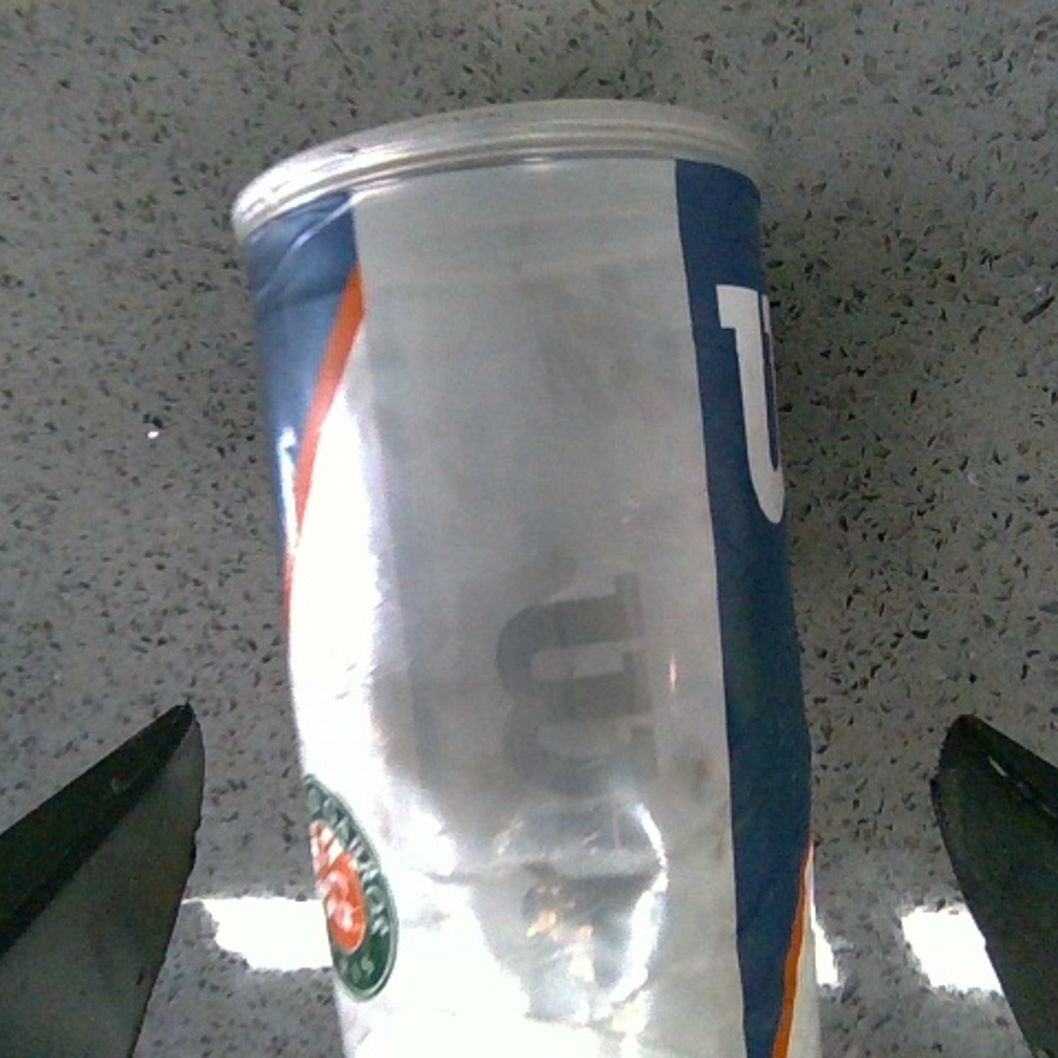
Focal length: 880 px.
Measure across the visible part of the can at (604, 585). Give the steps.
Actual size ≈ 6.4 cm
Opposite edges: (287, 614), (785, 570)
Size in the image = √((785 − 287)² + (614 − 570)²) = 500 px
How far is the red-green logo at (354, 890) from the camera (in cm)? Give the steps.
Actual size ≈ 2.7 cm
Opposite edges: (333, 794), (376, 992)
Size in the image = √((376 − 333)² + (992 − 794)²) = 203 px
Depth = focal length × actual size ÷ size in the image = 880 × 2.7 ÷ 203 = 11.7 cm
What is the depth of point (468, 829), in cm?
10.3
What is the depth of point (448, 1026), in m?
0.107
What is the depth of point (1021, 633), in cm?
14.9
